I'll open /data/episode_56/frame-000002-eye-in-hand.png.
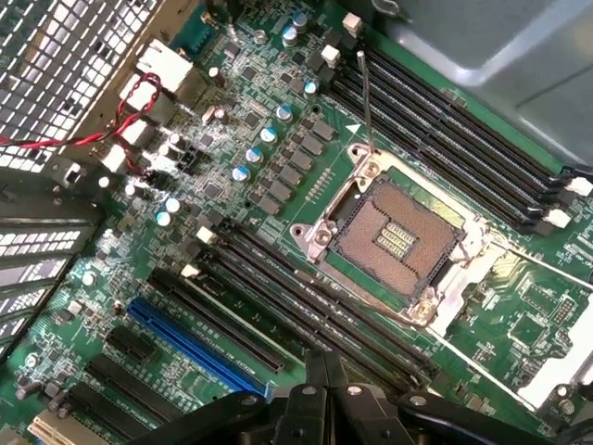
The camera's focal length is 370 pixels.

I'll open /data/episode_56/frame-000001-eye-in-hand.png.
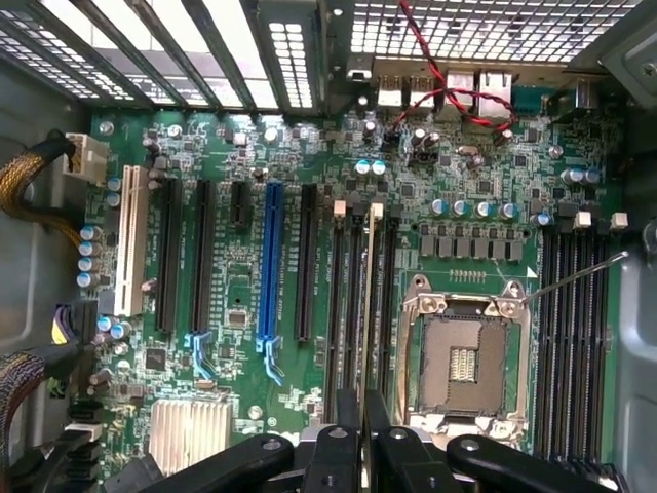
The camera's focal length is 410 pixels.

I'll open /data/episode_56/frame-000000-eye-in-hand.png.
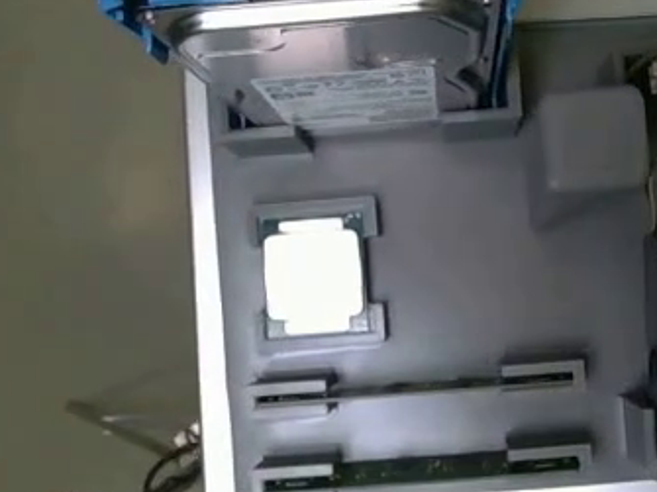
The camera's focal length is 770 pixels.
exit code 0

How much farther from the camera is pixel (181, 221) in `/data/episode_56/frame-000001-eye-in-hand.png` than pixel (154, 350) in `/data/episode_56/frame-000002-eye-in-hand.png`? 3.3 cm
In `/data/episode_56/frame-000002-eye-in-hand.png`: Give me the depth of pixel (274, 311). approx. 20.9 cm
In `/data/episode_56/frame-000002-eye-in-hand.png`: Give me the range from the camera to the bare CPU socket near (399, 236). approx. 20.8 cm
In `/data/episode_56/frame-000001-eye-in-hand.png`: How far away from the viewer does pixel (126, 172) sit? approx. 22.8 cm
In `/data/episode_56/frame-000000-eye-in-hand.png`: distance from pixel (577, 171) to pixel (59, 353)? approx. 120.2 cm
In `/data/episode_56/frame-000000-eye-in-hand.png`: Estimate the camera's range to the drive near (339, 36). approx. 22.8 cm
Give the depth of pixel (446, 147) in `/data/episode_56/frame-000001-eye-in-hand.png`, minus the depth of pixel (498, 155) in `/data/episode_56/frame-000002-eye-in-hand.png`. 3.6 cm
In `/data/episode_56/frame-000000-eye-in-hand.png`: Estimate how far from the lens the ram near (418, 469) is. approx. 33.1 cm
